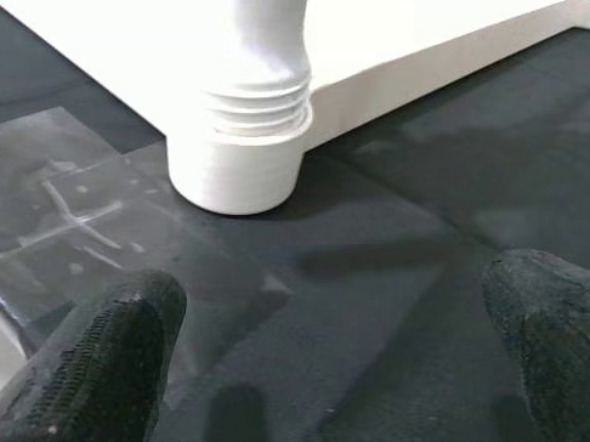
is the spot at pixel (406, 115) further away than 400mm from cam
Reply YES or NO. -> NO.
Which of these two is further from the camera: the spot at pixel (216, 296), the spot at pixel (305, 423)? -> The spot at pixel (216, 296).
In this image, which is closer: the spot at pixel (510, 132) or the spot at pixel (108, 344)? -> The spot at pixel (108, 344).
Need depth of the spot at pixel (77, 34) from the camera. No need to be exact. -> 247mm.
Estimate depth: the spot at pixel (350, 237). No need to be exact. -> 197mm.
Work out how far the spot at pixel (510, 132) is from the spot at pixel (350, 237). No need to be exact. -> 152mm.
